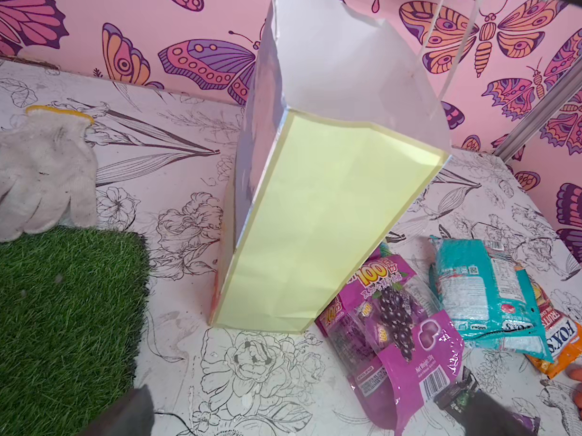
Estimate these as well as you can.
Input: So how far away from us is pixel 415,286 in this picture (metres)? Roughly is fine.
Output: 0.49 m
Input: Measure the straight-line distance from pixel 419,347 to pixel 363,142. Answer in metres. Roughly is fine.
Output: 0.27 m
Input: In this image, is pixel 363,142 over 0.32 m away from the camera?
Output: nope
Input: Tell me the depth offset from pixel 419,347 to pixel 524,217. Answer in metres. Roughly is fine.
Output: 0.37 m
